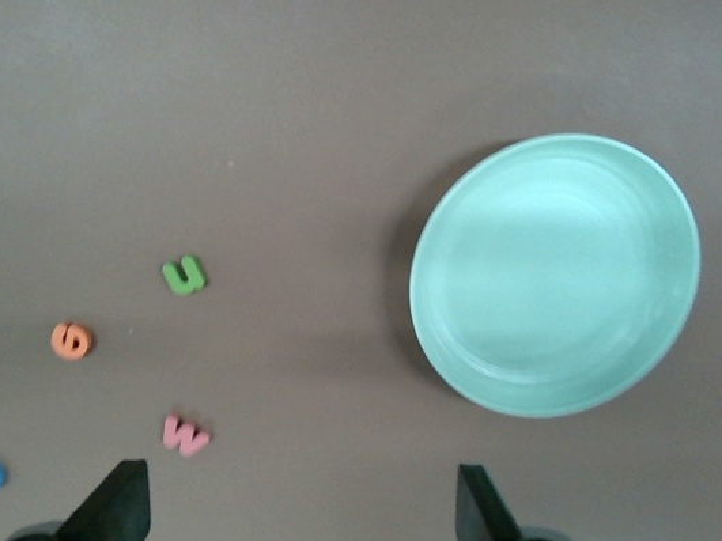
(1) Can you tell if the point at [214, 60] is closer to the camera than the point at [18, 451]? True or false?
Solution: true
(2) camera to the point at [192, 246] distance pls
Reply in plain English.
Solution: 36.0 centimeters.
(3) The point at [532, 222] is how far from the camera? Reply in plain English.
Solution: 37.0 centimeters or so.
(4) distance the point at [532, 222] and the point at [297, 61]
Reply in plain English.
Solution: It comes to 19.1 centimeters.
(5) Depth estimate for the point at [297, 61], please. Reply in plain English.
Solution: Around 33.6 centimeters.
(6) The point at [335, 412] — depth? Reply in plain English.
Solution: The depth is 40.0 centimeters.
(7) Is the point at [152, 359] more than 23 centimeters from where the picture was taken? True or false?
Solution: true
